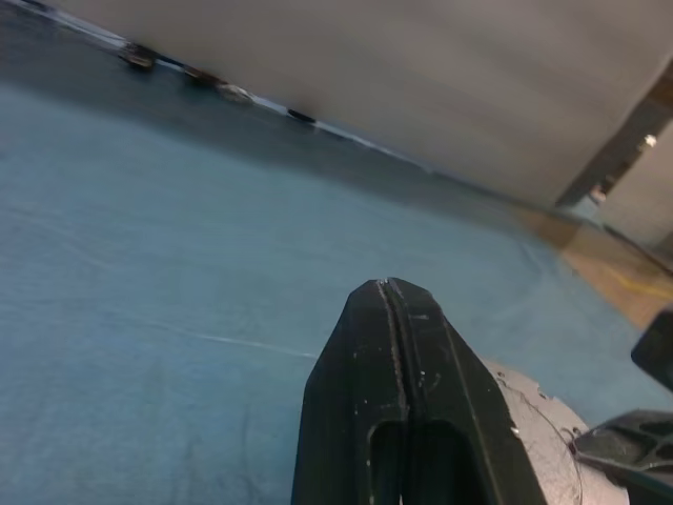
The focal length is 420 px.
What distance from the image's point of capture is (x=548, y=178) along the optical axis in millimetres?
803

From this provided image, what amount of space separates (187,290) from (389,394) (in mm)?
180

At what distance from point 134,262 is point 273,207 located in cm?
13.8

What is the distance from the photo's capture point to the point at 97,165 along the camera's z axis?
0.296 metres

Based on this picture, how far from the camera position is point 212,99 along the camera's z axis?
541mm

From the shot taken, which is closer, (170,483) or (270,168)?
(170,483)

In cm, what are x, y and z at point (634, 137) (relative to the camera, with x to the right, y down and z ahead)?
(57.7, -23.1, 80.7)

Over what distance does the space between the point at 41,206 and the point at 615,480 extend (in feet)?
0.970

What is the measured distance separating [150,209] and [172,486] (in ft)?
0.616

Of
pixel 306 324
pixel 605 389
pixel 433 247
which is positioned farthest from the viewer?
pixel 433 247

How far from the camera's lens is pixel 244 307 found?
0.225m

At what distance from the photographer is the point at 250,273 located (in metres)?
0.253

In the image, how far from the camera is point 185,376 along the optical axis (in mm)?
174

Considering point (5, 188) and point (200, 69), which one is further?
point (200, 69)

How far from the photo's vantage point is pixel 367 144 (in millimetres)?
649

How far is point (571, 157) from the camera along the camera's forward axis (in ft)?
2.610

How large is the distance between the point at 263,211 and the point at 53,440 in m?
0.220

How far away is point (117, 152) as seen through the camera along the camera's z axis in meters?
0.324

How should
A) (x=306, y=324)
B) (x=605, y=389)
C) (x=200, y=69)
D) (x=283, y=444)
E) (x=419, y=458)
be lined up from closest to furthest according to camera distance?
(x=419, y=458) → (x=283, y=444) → (x=306, y=324) → (x=605, y=389) → (x=200, y=69)

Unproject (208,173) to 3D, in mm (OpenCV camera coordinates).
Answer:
(-112, -70, 352)

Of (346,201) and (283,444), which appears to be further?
(346,201)

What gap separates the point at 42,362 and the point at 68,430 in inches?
1.31

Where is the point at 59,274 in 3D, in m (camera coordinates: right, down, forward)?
(-0.135, 0.009, 0.197)
